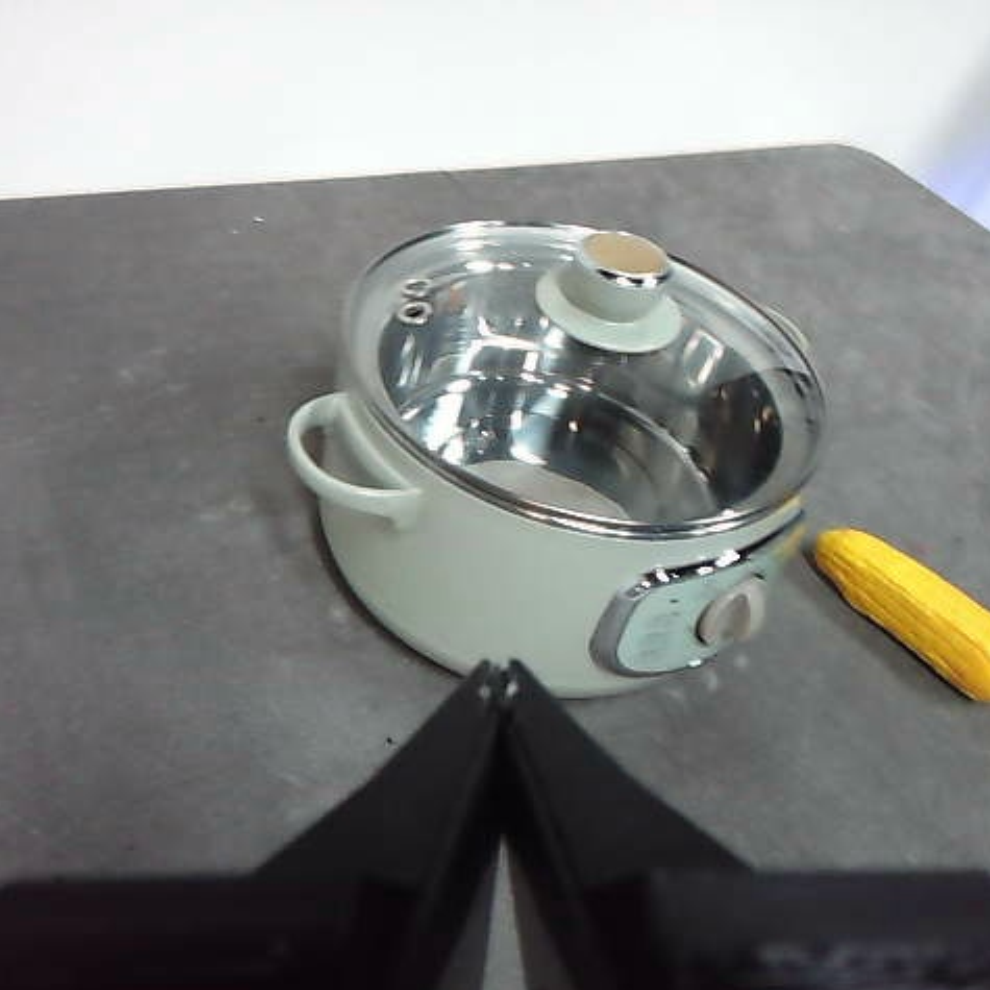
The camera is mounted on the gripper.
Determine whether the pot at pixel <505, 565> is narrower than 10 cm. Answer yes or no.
no
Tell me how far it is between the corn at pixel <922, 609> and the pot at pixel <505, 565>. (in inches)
10.6 in
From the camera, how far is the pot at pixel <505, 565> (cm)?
39.7 cm
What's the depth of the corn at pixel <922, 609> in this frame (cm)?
52.9 cm
